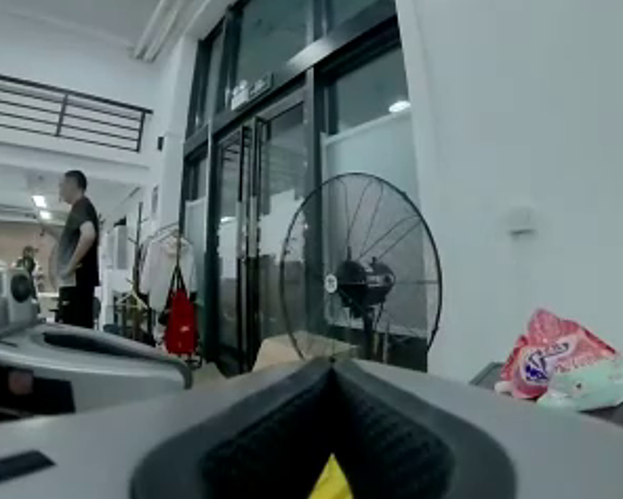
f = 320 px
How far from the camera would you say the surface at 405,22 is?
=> About 1.25m.
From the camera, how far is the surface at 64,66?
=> About 3.57m.
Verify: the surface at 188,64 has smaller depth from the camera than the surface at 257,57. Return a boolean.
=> False
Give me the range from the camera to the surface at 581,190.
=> About 0.78m.
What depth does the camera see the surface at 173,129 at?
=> About 3.81m.
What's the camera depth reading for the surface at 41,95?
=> About 3.44m.
